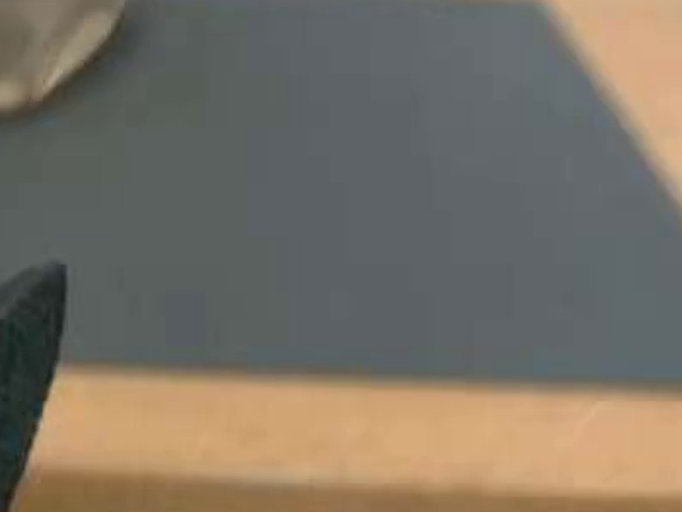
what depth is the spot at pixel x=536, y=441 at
Close to 24.6 cm.
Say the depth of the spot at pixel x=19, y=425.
I'd say 10.2 cm.
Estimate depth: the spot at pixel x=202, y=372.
26.2 cm.
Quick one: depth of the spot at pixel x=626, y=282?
Looks like 31.8 cm.
